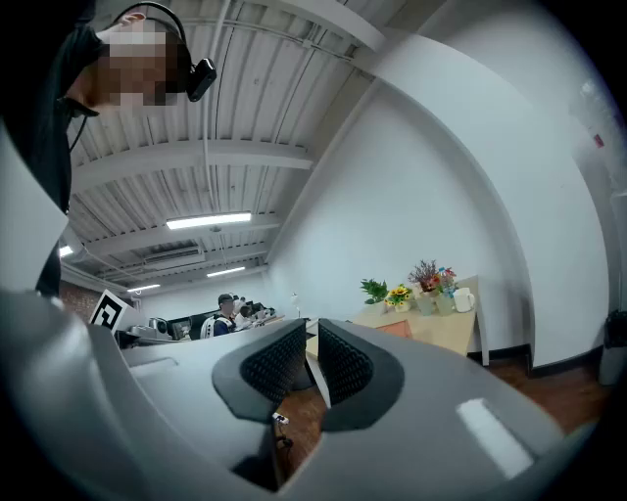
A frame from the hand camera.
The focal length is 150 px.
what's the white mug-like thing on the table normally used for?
a mug is normally used for holding drinks.
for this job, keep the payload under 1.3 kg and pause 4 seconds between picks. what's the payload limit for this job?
1.3 kg
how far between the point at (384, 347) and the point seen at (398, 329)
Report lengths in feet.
2.2 ft.
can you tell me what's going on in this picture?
it's a fisheye view past two dark ribbed gripper fingers into a white-walled workspace, with a table of potted plants or flowers on the right, a person wearing head-mounted gear up close on the left, and more people in the background.
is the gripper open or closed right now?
it's slightly open, with a narrow gap between the fingers.
